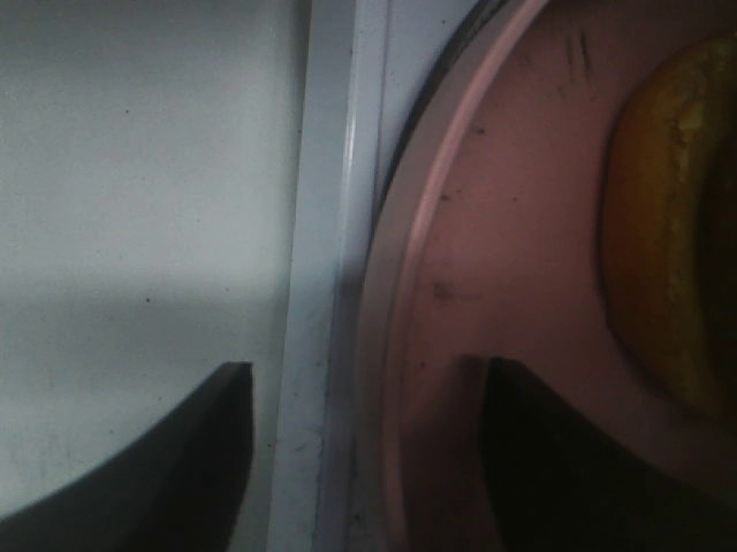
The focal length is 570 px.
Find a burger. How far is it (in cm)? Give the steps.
Position in the image: (674, 230)
Edge pixels: (667, 60), (667, 392)
Size in the image = 392 - 60 = 332 px
True size ≈ 8.5 cm
Distance from the camera = focal length · true size / size in the image = 570 · 8.5 / 332 = 14.6 cm
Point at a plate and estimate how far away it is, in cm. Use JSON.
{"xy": [484, 230], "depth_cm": 13.5}
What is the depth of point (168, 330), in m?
0.154
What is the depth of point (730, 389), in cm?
13.8
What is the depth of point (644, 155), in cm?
14.2
